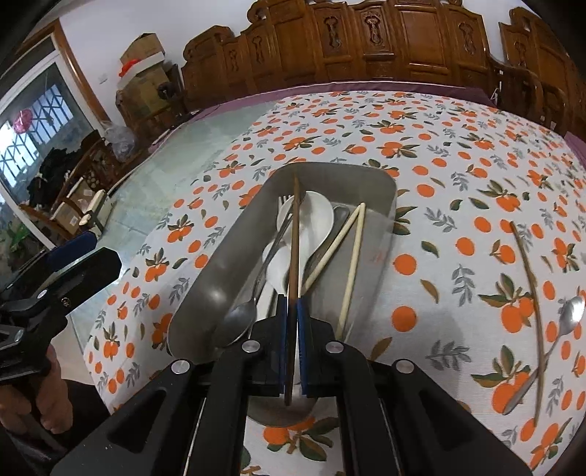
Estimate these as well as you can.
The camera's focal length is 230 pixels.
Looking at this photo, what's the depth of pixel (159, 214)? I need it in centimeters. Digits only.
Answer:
37.4
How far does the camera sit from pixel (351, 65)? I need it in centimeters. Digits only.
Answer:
85.2
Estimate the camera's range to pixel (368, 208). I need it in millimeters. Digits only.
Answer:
220
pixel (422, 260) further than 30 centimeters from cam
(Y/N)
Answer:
N
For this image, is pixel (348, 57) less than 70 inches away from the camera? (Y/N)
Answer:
Y
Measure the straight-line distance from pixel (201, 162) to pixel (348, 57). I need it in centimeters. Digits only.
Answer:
100.4
